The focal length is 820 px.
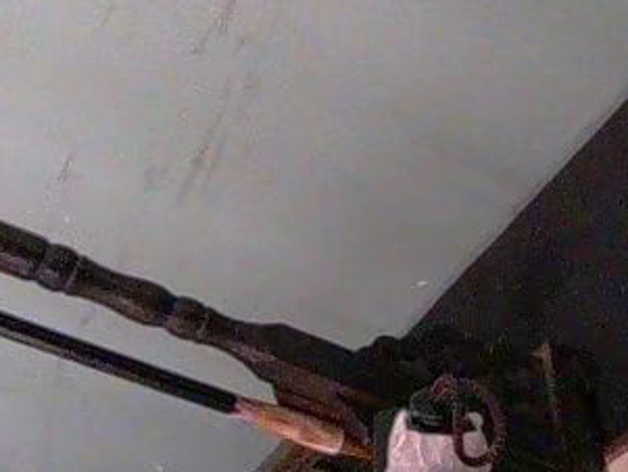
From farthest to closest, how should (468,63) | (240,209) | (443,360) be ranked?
1. (240,209)
2. (468,63)
3. (443,360)

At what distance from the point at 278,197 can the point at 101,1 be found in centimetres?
13.8

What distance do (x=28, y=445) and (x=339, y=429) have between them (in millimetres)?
452

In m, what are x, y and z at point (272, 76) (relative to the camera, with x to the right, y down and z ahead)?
(-0.019, -0.076, 0.388)

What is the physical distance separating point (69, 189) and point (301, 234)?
0.13 metres

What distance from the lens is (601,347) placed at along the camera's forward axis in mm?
327

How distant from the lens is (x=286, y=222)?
45.8 centimetres

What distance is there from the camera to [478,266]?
17.73 inches

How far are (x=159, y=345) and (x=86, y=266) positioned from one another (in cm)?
31.0

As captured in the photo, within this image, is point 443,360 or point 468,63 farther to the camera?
point 468,63

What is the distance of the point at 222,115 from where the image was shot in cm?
40.8

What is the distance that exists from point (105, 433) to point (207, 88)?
0.34m

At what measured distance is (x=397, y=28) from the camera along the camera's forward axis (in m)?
0.36

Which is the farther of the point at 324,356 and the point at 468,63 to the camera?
the point at 468,63

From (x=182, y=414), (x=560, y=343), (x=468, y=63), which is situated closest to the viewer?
(x=560, y=343)

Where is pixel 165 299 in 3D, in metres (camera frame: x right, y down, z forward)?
(-0.044, 0.019, 0.252)

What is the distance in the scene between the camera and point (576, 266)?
0.36 metres

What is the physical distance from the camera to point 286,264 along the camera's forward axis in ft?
1.58

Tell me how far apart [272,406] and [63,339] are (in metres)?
0.07

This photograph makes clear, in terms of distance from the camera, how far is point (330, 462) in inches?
12.20

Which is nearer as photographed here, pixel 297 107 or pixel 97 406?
pixel 297 107

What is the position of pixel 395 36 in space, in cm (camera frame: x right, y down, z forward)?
(3.7, -9.1, 36.6)

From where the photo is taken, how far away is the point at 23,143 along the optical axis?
0.43 metres
